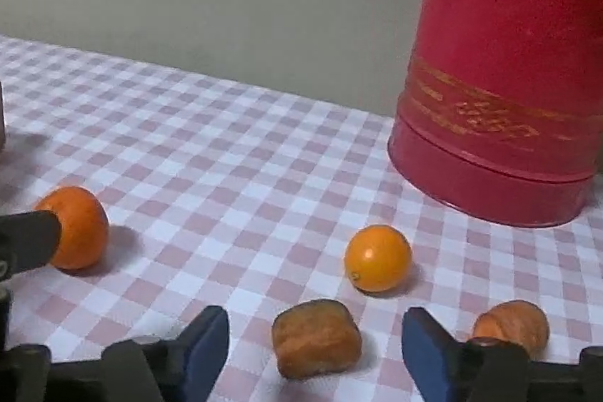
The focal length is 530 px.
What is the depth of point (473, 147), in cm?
31.2
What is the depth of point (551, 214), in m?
0.322
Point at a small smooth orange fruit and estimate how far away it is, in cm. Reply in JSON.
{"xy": [378, 257], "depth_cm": 24.1}
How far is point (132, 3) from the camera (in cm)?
49.8
